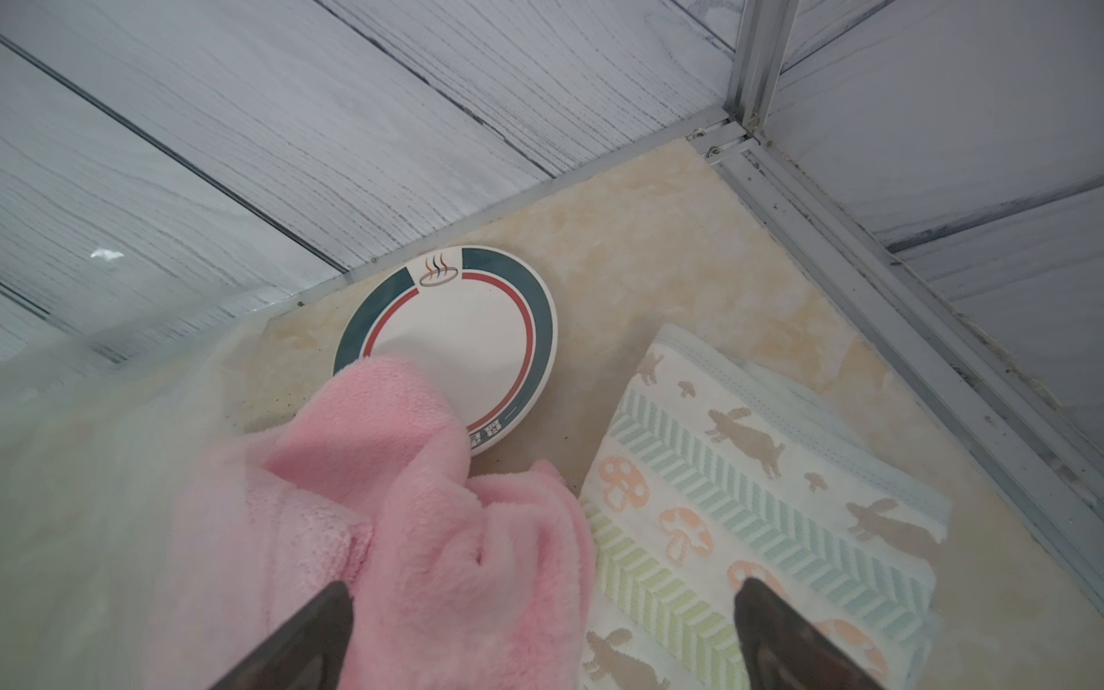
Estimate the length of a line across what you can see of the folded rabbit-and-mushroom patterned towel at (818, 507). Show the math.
Real span ≈ 17.8 cm
Edges: (586, 507), (950, 507)
Span in pixels = 950 - 586 = 364 px
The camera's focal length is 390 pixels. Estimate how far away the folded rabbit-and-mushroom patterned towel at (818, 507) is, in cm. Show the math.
Distance = focal length · real span / span in pixels = 390 · 17.8 / 364 = 19.1 cm
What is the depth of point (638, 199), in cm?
33.2
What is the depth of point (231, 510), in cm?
20.9
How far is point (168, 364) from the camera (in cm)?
36.0
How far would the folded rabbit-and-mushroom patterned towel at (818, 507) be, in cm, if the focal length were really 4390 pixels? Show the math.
Distance = focal length · real span / span in pixels = 4390 · 17.8 / 364 = 214.7 cm
